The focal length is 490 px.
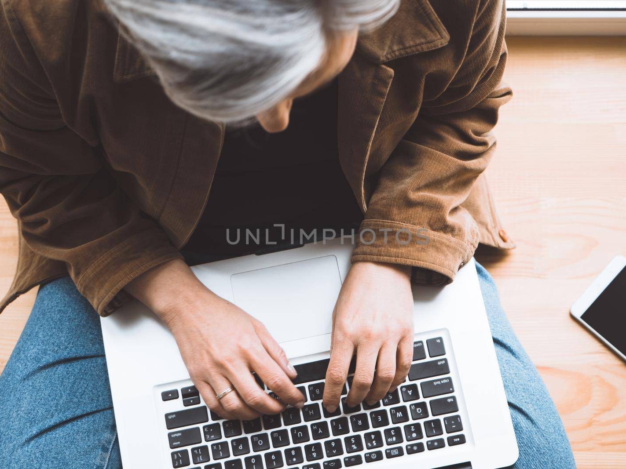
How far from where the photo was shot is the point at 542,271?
878 mm

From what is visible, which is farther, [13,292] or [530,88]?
[530,88]

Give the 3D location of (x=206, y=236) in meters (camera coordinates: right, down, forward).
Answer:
(-0.15, 0.00, 0.71)

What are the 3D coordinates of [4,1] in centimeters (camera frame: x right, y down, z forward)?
(-26, -20, 43)

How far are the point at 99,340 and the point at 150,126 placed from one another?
0.35 m

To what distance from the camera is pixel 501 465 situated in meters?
0.59

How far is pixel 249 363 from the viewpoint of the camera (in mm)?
602

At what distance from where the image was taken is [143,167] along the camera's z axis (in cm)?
55

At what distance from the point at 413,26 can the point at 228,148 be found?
27 centimetres

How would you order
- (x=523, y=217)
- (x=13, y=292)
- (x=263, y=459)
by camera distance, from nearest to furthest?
(x=263, y=459), (x=13, y=292), (x=523, y=217)

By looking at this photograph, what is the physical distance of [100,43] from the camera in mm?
442

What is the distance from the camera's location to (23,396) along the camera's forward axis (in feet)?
2.19

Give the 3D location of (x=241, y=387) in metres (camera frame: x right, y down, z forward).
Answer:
(-0.08, 0.18, 0.58)

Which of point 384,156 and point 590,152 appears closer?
point 384,156

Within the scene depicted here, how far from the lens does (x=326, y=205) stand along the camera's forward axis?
0.71 m

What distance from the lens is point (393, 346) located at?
587 mm

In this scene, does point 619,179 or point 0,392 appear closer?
point 0,392

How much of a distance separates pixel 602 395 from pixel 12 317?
1.03 metres

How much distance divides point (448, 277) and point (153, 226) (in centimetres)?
39

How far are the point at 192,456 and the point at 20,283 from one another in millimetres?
364

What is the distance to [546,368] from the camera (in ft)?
2.76

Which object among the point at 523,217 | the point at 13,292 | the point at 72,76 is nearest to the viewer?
the point at 72,76

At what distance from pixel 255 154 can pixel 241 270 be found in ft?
0.51
